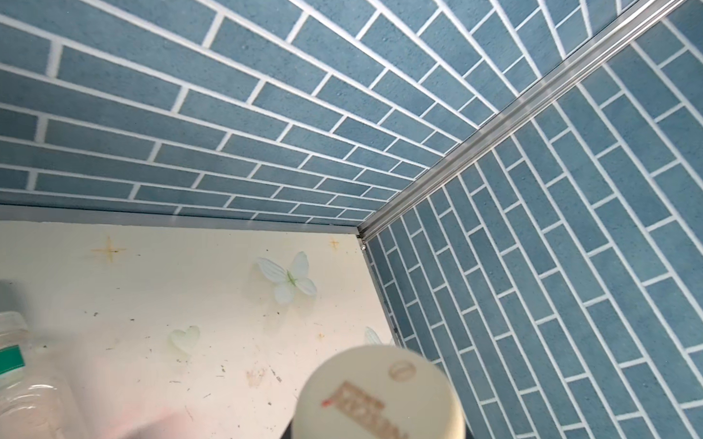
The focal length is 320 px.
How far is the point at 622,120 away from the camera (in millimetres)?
471

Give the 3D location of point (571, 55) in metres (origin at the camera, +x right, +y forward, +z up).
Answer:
(0.356, 0.498, 0.246)

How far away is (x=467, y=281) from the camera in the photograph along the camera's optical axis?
2.087 ft

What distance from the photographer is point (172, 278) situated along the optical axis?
0.448m

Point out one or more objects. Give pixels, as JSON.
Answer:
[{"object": "cream cap", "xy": [377, 412]}]

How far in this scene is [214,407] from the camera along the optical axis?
40.3cm

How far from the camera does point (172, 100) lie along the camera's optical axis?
0.345 meters

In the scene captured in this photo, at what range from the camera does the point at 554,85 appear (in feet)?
1.701

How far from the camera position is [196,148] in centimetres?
41.2

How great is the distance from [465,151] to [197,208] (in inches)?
19.31

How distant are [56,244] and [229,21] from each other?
0.306 metres

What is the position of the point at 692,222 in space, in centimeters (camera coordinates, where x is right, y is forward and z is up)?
(47.0, 41.0, -0.3)

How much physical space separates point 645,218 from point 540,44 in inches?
11.19

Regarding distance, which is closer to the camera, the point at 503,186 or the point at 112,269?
the point at 112,269

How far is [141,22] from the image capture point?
276 mm

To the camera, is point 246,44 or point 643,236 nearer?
point 246,44

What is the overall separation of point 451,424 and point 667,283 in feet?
1.841
